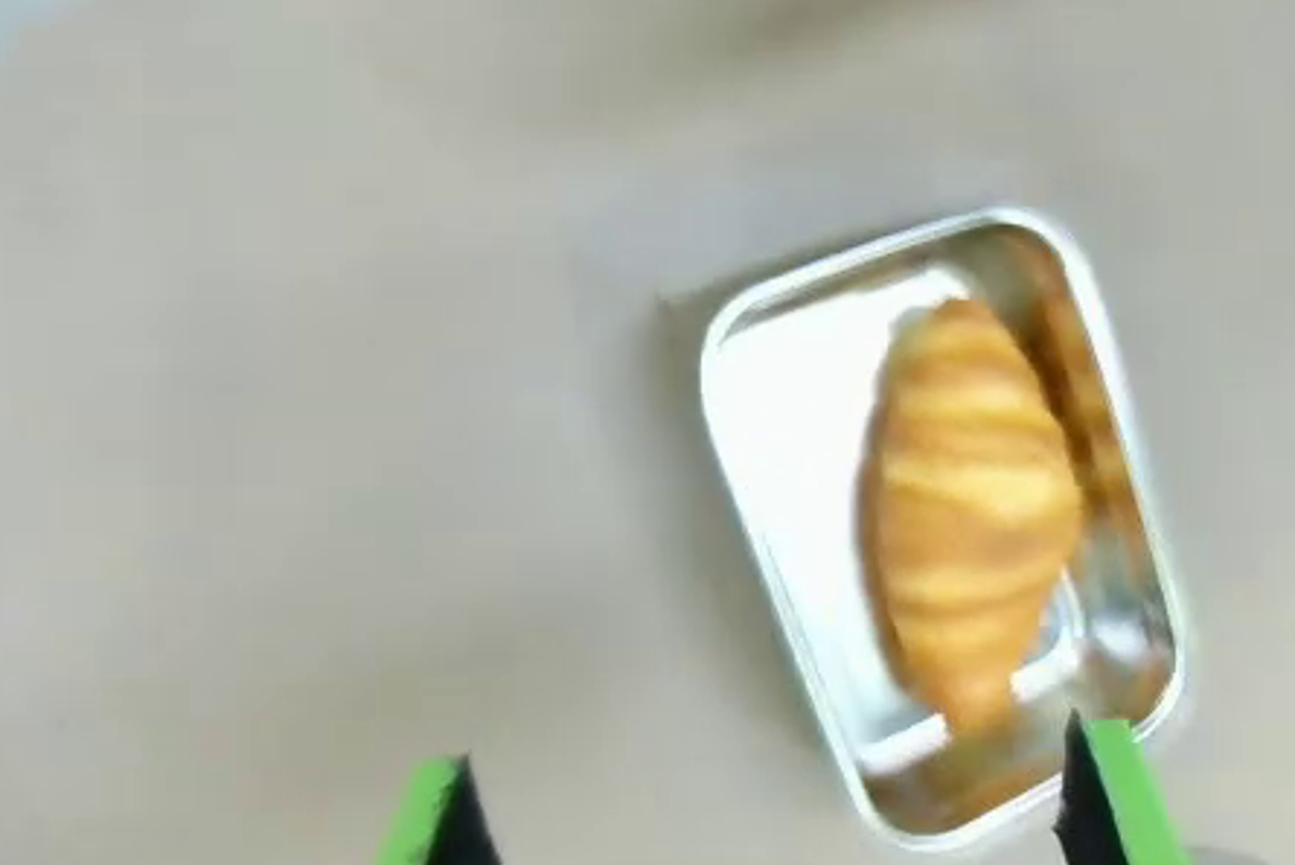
Input: Using clock directions with 12 straight ahead, is the croissant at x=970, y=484 nearer 3 o'clock or 9 o'clock for someone in front of the camera facing it?
Output: 9 o'clock.
Input: Turning the image 90 degrees clockwise, in which half would the croissant land, bottom or top?
Output: Bottom.
